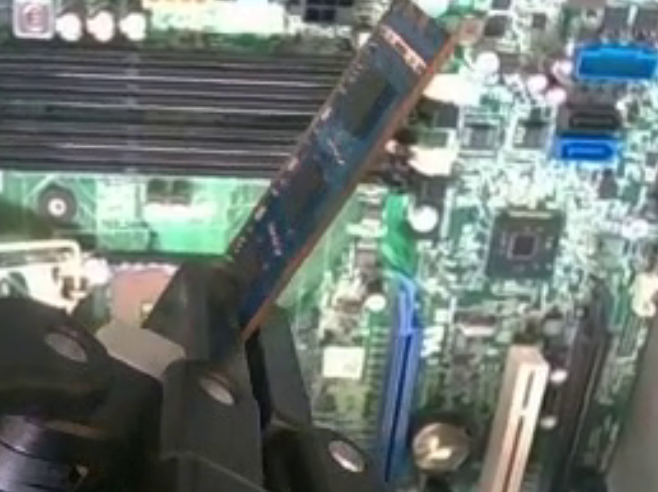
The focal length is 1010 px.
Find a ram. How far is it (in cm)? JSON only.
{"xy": [343, 159], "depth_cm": 14.5}
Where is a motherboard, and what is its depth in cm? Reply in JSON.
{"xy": [498, 230], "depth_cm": 31.4}
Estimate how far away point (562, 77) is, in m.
0.285
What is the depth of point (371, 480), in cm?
12.3
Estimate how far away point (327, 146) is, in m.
0.149
